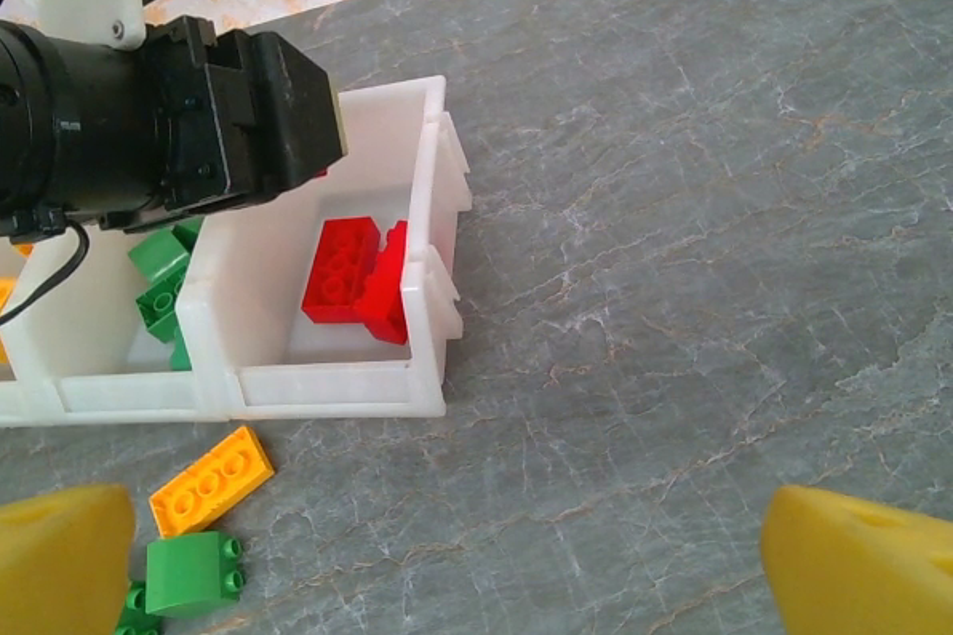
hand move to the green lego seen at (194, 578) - 5 inches left / 7 inches down / 5 inches forward
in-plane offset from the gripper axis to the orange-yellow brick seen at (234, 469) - 5 inches left / 6 inches down
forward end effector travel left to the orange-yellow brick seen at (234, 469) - 7 inches
